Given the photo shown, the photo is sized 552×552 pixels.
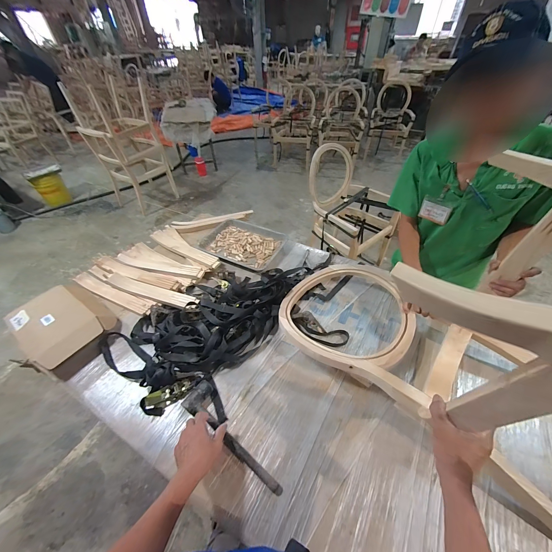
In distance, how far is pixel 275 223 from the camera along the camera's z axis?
8.950 feet

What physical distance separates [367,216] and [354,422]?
1.792 metres

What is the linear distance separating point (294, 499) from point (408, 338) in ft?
1.755

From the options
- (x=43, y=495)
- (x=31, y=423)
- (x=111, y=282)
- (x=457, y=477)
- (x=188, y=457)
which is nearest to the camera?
(x=457, y=477)

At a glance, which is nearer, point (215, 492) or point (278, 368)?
point (215, 492)

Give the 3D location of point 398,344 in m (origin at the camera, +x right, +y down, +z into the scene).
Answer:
(0.376, 0.210, 0.756)

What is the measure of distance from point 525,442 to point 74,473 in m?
1.822

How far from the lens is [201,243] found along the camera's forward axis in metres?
1.239

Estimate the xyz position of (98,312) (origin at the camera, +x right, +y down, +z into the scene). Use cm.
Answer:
(-67.8, 14.0, 94.2)

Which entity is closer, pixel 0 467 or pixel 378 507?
pixel 378 507

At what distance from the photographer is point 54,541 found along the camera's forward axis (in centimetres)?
104.6

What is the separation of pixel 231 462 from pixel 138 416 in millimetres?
301

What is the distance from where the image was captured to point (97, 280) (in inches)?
41.44

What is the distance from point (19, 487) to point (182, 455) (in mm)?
1313

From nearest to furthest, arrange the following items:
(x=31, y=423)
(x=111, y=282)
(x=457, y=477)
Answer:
(x=457, y=477), (x=111, y=282), (x=31, y=423)

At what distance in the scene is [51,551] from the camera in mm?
1025

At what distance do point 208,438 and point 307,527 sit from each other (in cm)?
28.9

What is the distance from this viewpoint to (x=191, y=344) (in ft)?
2.666

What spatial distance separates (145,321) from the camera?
918 millimetres

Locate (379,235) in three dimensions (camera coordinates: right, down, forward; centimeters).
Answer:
(79.6, -31.4, 188.6)

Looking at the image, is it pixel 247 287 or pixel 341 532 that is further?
pixel 247 287

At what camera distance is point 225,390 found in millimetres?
748

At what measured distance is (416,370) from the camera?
2.566 feet
